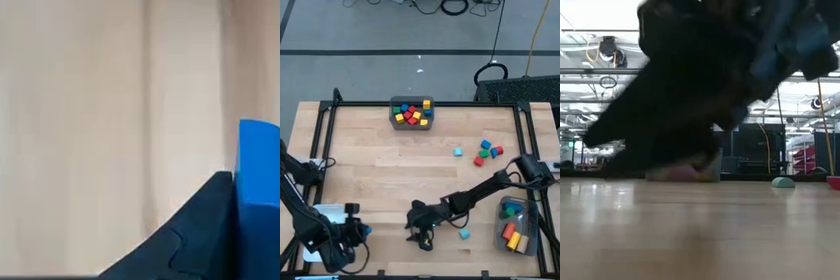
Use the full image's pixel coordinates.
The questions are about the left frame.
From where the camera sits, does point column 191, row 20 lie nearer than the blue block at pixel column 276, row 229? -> nope
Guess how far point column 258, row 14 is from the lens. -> About 22.2 cm from the camera.
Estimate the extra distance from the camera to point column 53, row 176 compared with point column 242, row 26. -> Just about 3.6 cm.
